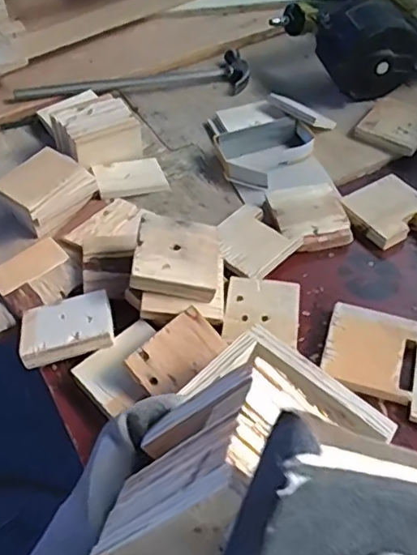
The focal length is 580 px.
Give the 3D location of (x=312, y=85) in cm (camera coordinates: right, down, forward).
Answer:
(16.8, -30.9, 92.4)

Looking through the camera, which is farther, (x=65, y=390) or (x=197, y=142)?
(x=197, y=142)

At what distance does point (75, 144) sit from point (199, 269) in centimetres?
26.2

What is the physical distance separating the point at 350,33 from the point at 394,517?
756 millimetres

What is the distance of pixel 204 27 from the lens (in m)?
0.947

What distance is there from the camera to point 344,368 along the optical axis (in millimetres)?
569

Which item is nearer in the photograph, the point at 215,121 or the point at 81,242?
the point at 81,242

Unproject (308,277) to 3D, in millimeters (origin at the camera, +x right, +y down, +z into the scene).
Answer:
(113, 0, 664)

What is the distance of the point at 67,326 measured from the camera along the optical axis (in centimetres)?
59.3

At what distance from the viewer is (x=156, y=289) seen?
59.2 cm

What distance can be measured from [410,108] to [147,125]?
37.8cm

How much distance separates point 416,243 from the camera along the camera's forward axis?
2.278 feet

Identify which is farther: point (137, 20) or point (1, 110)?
point (137, 20)

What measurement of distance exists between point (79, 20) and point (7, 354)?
0.736 m

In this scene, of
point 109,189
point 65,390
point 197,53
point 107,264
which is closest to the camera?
point 65,390

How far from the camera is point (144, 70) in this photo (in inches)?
35.45

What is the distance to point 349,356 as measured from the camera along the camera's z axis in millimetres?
577

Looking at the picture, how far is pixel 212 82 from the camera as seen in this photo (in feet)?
2.949

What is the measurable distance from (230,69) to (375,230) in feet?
1.260

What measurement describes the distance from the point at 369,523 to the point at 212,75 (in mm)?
822

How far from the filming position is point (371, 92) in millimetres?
849

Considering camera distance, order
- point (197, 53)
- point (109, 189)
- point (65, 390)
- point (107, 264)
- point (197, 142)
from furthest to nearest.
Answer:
1. point (197, 53)
2. point (197, 142)
3. point (109, 189)
4. point (107, 264)
5. point (65, 390)

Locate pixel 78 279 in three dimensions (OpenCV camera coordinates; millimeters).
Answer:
(-146, 2, 651)
